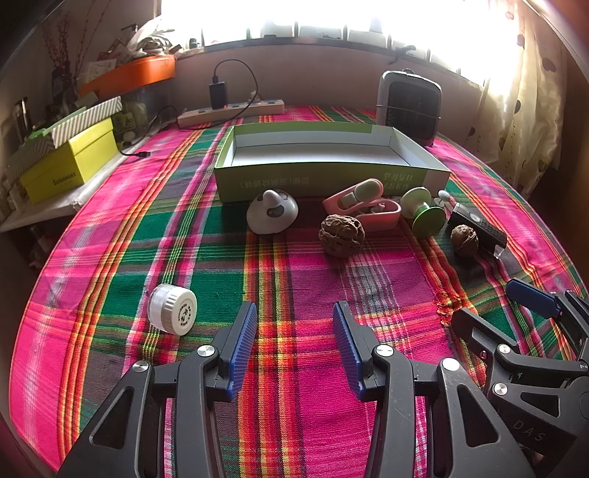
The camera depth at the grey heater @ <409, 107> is eleven inches.
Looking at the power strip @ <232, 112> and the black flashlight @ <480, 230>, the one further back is the power strip.
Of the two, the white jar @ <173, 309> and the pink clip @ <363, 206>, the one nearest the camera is the white jar.
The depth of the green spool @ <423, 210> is six inches.
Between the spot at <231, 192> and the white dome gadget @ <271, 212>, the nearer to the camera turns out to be the white dome gadget @ <271, 212>.
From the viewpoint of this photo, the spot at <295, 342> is four inches away.
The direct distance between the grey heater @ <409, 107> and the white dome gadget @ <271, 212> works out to thirteen inches.
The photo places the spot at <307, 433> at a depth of three inches.
